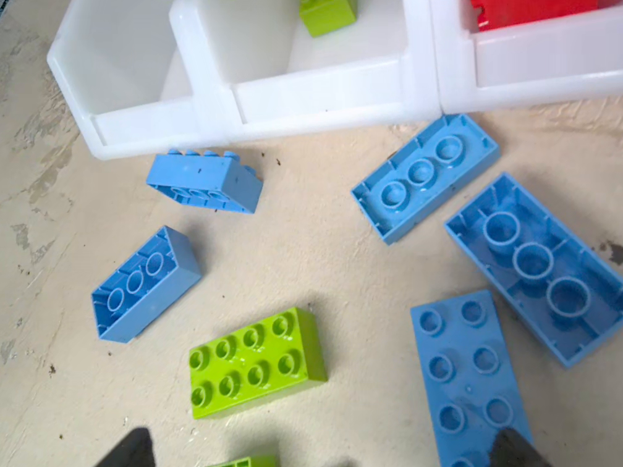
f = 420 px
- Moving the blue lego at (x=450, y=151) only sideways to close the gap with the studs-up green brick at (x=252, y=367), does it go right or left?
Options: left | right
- left
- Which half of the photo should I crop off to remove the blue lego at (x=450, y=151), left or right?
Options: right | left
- right
